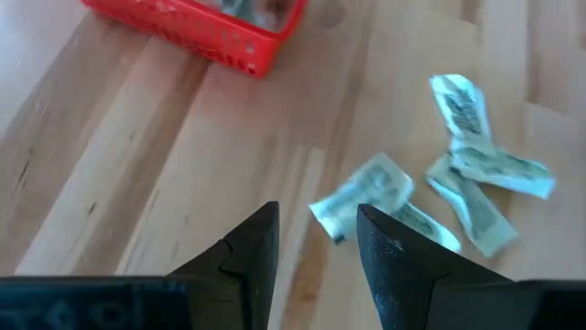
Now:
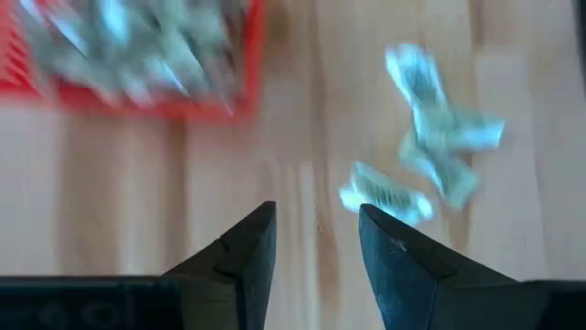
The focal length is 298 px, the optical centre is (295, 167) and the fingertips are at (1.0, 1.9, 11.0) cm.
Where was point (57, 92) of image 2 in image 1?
out of view
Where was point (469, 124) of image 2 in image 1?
[512, 169]
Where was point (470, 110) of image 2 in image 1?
[516, 154]
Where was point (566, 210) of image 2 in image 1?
out of view
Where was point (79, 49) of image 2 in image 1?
out of view
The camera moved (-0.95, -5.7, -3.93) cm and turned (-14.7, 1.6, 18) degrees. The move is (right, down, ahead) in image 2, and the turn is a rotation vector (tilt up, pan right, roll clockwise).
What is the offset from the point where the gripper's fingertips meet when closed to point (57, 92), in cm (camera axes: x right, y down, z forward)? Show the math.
Same point in image 1: out of view, so can't triangulate
Depth ≈ 16.5 cm
Right of the camera ≈ -13.4 cm
Down from the camera ≈ -4.2 cm
From the fingertips = (right, down, depth) - fingertips = (-13.4, -4.2, 16.5) - (1.0, 1.9, 11.0) = (-14.4, -6.1, 5.5) cm
Between the fingers? no
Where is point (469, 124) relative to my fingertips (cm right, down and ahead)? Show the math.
Same point in image 1: (512, 169)
Lens distortion: small
With the camera's turn undone = (512, 169) rotated by (14.7, -1.6, -18) degrees = (490, 23)
Parallax in y = 23 - 124 = -101 px
Pixels from centre = 23 - 167 = -144 px
Depth = (focal length × move down - pixels from centre × move ahead) / parallax = (298 × (-5.7) - (-144) × (-3.93)) / (-101) = (-1698.6 - 565.92) / (-101) = -2264.52 / (-101) = 22.4 cm
Right of the camera ≈ 13.2 cm
Down from the camera ≈ -3.3 cm
From the fingertips = (right, down, depth) - fingertips = (13.2, -3.3, 22.4) - (1.0, 1.9, 11.0) = (12.2, -5.2, 11.4) cm
Between the fingers? no
